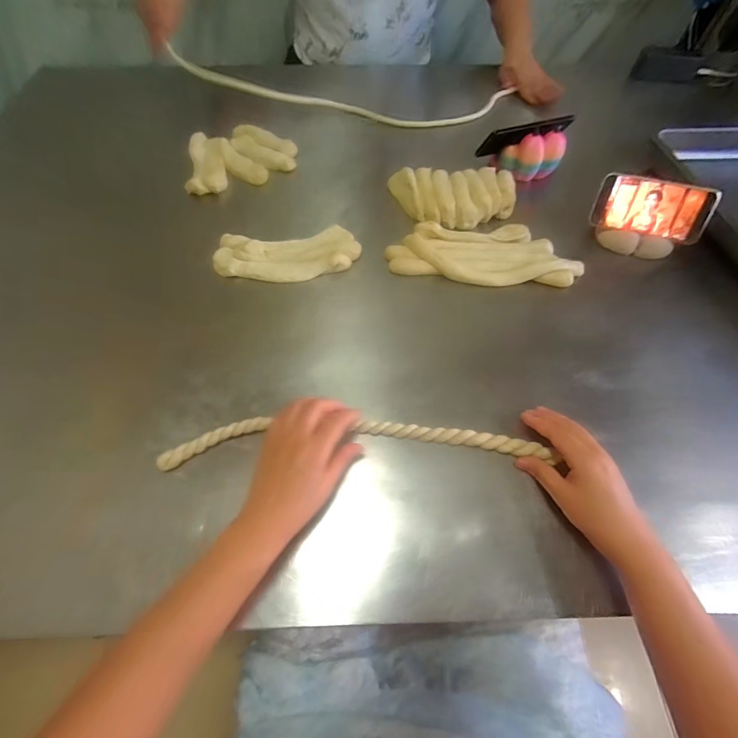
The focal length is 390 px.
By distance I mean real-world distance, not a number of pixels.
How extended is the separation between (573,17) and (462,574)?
176.7cm

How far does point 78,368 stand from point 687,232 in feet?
4.133

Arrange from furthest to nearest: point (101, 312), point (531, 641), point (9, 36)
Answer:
point (9, 36)
point (101, 312)
point (531, 641)

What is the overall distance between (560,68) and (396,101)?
2.519 feet

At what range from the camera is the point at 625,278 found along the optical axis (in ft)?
1.925

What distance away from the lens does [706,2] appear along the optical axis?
1.147 meters

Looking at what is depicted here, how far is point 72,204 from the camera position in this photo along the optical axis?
0.946 metres

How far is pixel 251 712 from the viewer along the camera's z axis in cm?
41.4

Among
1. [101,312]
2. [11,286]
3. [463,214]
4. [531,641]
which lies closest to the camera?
[531,641]

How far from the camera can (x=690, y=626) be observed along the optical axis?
0.981ft

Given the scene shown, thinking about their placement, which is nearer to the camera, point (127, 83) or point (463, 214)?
point (463, 214)

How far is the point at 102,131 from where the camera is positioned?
101.6cm

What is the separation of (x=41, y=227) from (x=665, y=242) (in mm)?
1219

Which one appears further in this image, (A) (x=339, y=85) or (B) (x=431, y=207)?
(A) (x=339, y=85)

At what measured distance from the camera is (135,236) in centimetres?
113.0

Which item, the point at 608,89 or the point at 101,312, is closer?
the point at 101,312

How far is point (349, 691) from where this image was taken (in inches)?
15.73

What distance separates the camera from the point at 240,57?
1269 mm

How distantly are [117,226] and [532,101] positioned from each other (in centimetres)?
110.5

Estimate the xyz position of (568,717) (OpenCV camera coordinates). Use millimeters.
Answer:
(199, 346, 385)

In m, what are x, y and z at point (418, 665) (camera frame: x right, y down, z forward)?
(0.056, 0.336, 0.436)

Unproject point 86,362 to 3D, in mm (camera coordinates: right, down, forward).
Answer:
(-713, -17, 968)

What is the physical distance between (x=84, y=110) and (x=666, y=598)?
55.68 inches
